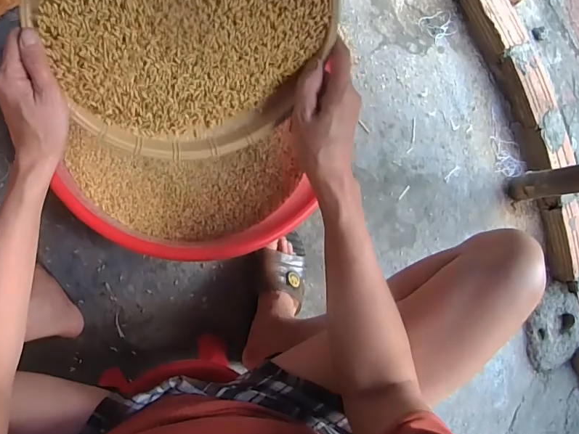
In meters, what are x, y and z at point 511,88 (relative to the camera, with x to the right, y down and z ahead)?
(0.517, -0.252, 0.890)

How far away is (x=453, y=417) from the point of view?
810 mm

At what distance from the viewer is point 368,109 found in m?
0.817

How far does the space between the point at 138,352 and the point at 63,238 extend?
21.8cm

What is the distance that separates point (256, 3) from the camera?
333 mm

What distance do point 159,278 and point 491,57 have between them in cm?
82.9

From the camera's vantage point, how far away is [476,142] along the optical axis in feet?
2.901

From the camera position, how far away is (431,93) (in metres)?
0.863

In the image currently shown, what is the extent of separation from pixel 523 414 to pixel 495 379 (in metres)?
0.156

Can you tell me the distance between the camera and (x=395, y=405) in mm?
352

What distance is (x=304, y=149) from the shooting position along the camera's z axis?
383mm

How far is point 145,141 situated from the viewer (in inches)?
14.97

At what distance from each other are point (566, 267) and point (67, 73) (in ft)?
3.247

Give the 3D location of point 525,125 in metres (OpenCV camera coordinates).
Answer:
(0.544, -0.170, 0.892)

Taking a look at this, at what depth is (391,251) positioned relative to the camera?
79.7 cm

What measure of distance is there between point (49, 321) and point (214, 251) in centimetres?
25.0

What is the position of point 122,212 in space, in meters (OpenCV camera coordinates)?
(-0.235, -0.004, 0.603)
